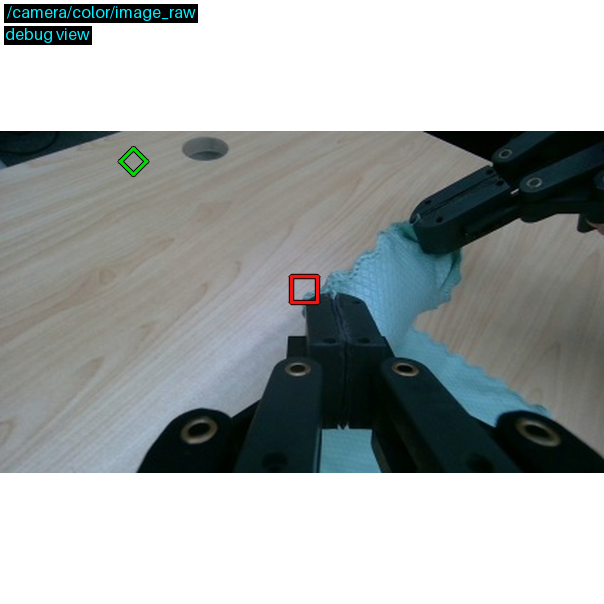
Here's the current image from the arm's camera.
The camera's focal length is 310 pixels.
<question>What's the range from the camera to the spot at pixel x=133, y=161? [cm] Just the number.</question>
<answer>31.6</answer>
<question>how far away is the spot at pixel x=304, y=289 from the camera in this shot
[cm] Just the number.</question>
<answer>24.1</answer>
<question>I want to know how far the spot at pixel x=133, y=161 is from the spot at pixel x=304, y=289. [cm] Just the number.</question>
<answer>23.4</answer>
